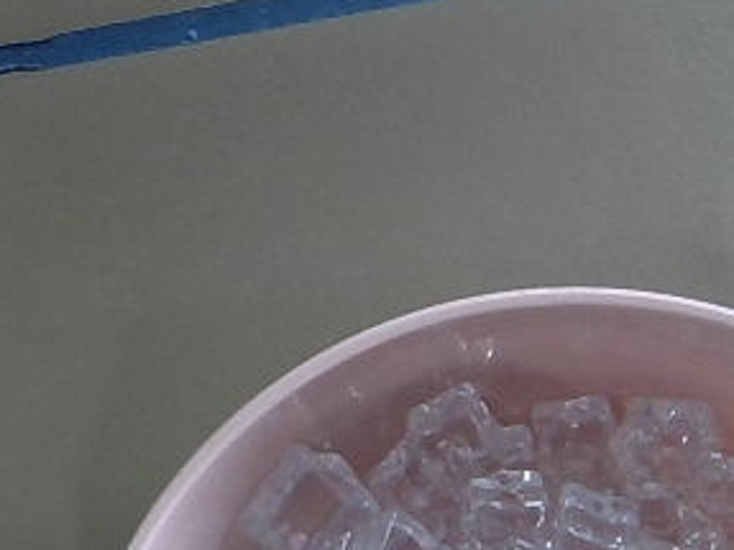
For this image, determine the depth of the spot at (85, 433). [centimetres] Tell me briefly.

The camera is 33.6 cm from the spot at (85, 433).

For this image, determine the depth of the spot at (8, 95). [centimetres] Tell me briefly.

The camera is 34.2 cm from the spot at (8, 95).

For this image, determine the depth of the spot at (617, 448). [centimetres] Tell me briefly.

The camera is 29.9 cm from the spot at (617, 448).

